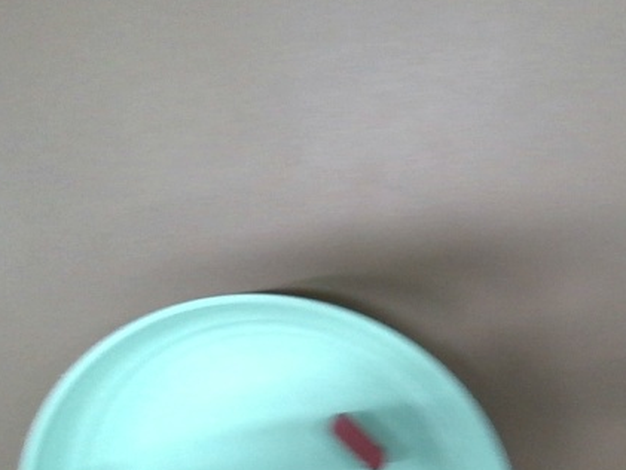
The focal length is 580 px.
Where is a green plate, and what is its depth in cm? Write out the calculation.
Position in the image: (165, 443)
Edges: (22, 458), (493, 432)
Size in the image = sqrt((493 - 22)**2 + (458 - 432)**2) = 472 px
Physical size ~ 18.1 cm
Distance from the camera = focal length * physical size / size in the image = 580 * 18.1 / 472 = 22.2 cm
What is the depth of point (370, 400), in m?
0.232
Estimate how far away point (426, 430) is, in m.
0.231
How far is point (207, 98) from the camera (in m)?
0.218
